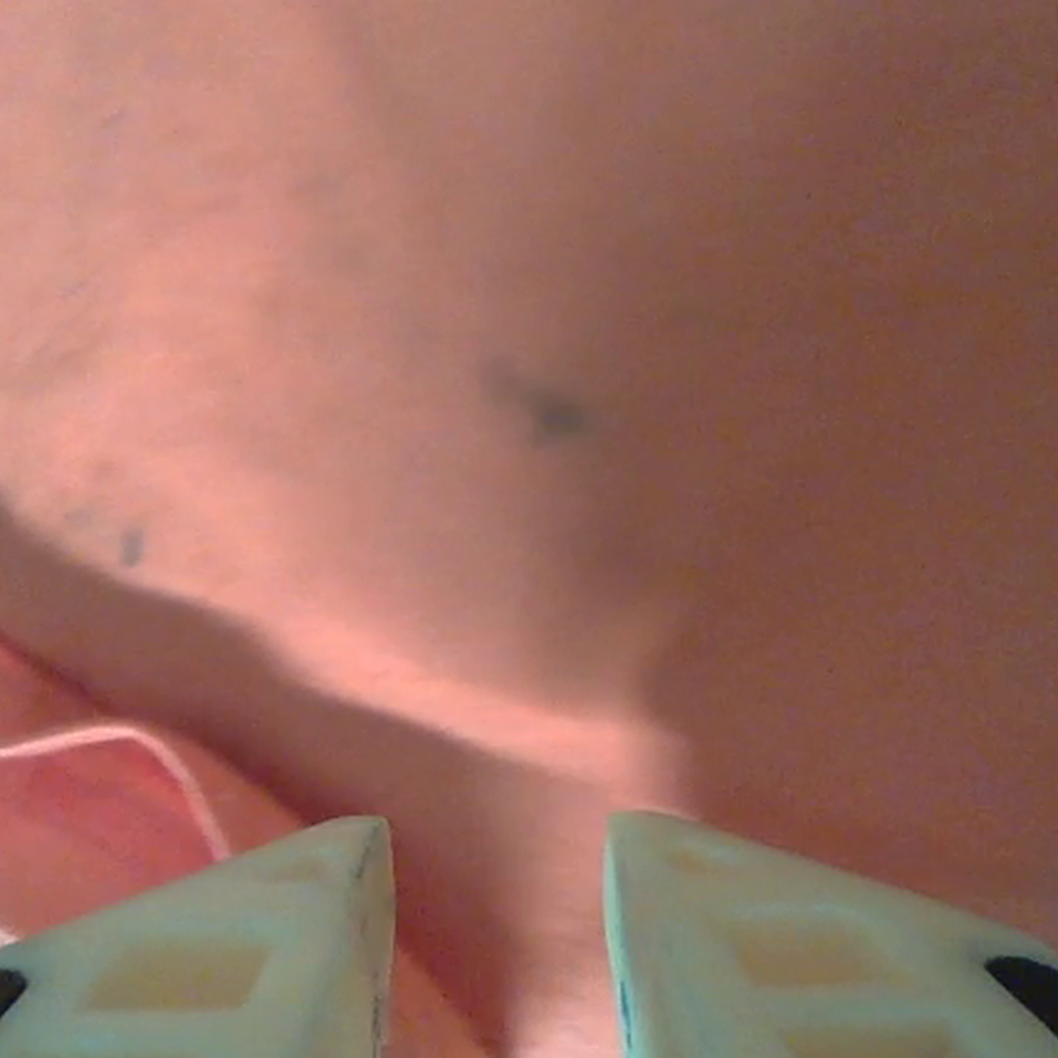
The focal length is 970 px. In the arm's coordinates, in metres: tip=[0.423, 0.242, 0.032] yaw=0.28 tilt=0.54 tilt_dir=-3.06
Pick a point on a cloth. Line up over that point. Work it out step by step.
Cloth: pixel (493, 376)
Where the gripper would land: (569, 769)
Error right in the image ~ -0.008 m
Error up in the image ~ 0.044 m
Image right, in the arm's axes = (cos(yaw), sin(yaw)) = (cos(0.28), sin(0.28)) = (0.961, 0.276)
Image up, in the arm's axes = (-sin(yaw), cos(yaw)) = (-0.276, 0.961)
Move = error right * image right + error up * image up = -0.008 * (0.961, 0.276) + 0.044 * (-0.276, 0.961) = (-0.020, 0.040) m
Goal = tip + move = (0.423, 0.242) + (-0.020, 0.040) = (0.403, 0.282) m
Length of the move = sqrt((-0.020)**2 + 0.040**2) = 0.045 m
Already lined up (within 0.02 m)? 0.045 >= 0.02, so no
